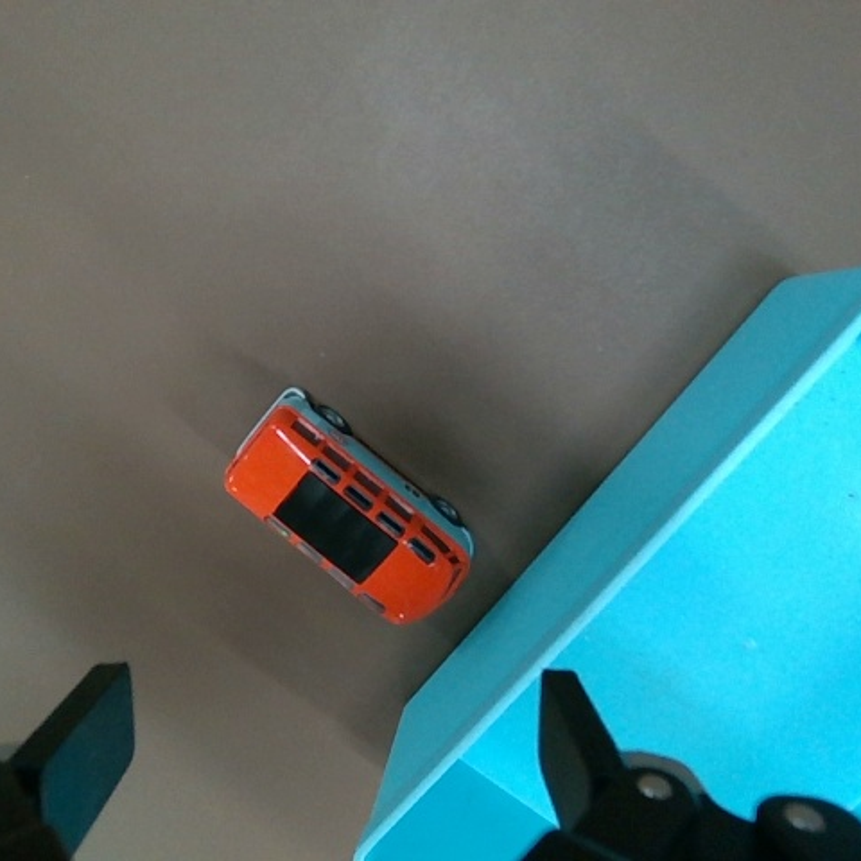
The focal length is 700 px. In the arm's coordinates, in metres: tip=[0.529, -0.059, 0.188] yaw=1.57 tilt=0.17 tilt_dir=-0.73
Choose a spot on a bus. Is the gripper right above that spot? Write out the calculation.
Bus: pixel (350, 510)
Going straight down, the gripper lands at: (403, 469)
Error right in the image ≈ -0.020 m
Error up in the image ≈ -0.008 m
Image right, in the arm's axes = (cos(yaw), sin(yaw)) = (cos(1.57), sin(1.57)) = (0.001, 1.000)
Image up, in the arm's axes = (-sin(yaw), cos(yaw)) = (-1.000, 0.001)
Move = error right × image right + error up × image up = -0.020 × (0.001, 1.000) + (-0.008) × (-1.000, 0.001) = (0.008, -0.020) m
Goal = tip + move = (0.529, -0.059) + (0.008, -0.020) = (0.537, -0.079) m
Distance to move = √(0.008² + (-0.020)²) = 0.022 m
Lined up (within 0.02 m)? 0.022 ≥ 0.02, so no
